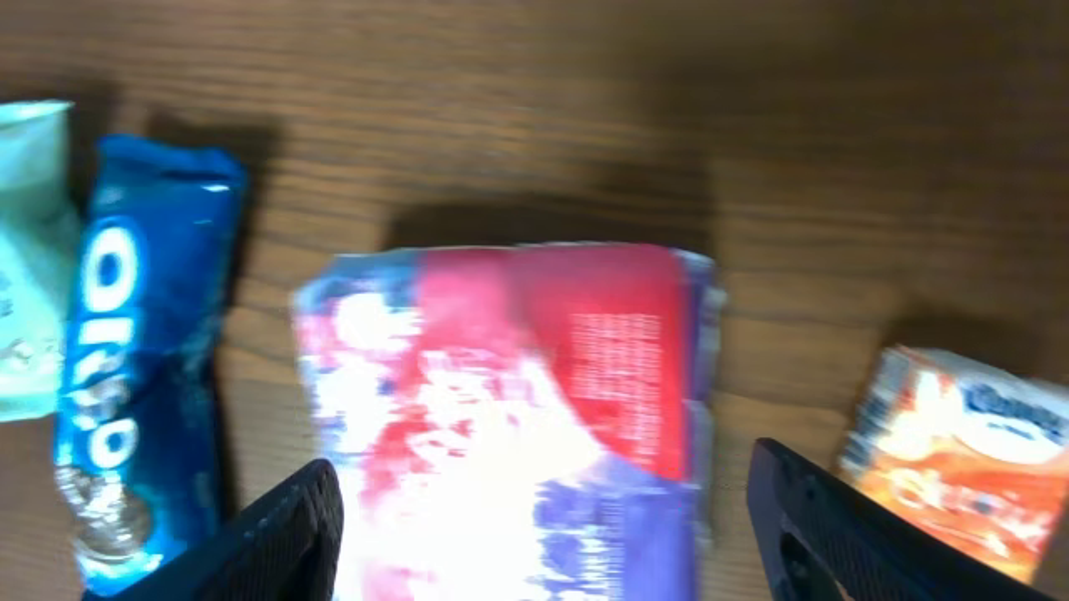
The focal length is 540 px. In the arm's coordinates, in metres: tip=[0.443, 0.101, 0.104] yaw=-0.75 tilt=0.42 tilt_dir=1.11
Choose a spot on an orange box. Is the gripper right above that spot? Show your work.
Orange box: pixel (956, 456)
Spot straight below the gripper: (555, 419)
Offset right in the picture ≈ 0.117 m
Offset up in the picture ≈ -0.014 m
Picture right, in the arm's axes = (cos(yaw), sin(yaw)) = (cos(-0.75), sin(-0.75)) = (0.732, -0.682)
Picture up, in the arm's axes = (-sin(yaw), cos(yaw)) = (0.682, 0.732)
Move = offset right * picture right + offset up * picture up = 0.117 * (0.732, -0.682) + (-0.014) * (0.682, 0.732) = (0.076, -0.090) m
New position = tip + move = (0.443, 0.101) + (0.076, -0.090) = (0.519, 0.011) m
Distance to move = sqrt(0.076^2 + (-0.090)^2) = 0.118 m
Lined up (within 0.02 m)? 0.118 >= 0.02, so no
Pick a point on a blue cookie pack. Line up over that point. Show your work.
Blue cookie pack: pixel (136, 419)
Spot straight below the gripper: (555, 419)
Offset right in the picture ≈ -0.150 m
Offset up in the picture ≈ -0.012 m
Picture right, in the arm's axes = (cos(yaw), sin(yaw)) = (cos(-0.75), sin(-0.75)) = (0.732, -0.682)
Picture up, in the arm's axes = (-sin(yaw), cos(yaw)) = (0.682, 0.732)
Move = offset right * picture right + offset up * picture up = -0.150 * (0.732, -0.682) + (-0.012) * (0.682, 0.732) = (-0.118, 0.094) m
New position = tip + move = (0.443, 0.101) + (-0.118, 0.094) = (0.325, 0.195) m
Distance to move = sqrt((-0.118)^2 + 0.094^2) = 0.151 m
Lined up already (within 0.02 m)? 0.151 >= 0.02, so no
